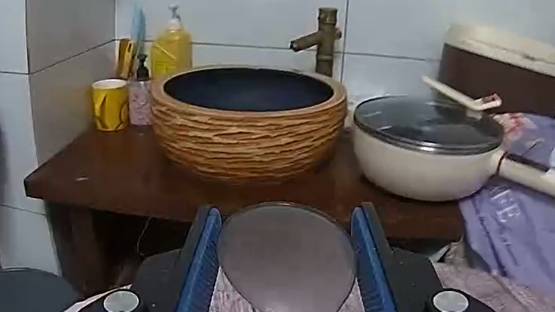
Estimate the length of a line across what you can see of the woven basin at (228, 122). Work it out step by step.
Physical size ≈ 33.8 cm
Edge pixels: (153, 123), (343, 123)
Size in the image = 343 - 153 = 190 px
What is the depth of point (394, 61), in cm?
113.5
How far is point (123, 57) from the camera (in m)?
1.09
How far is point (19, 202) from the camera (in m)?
0.84
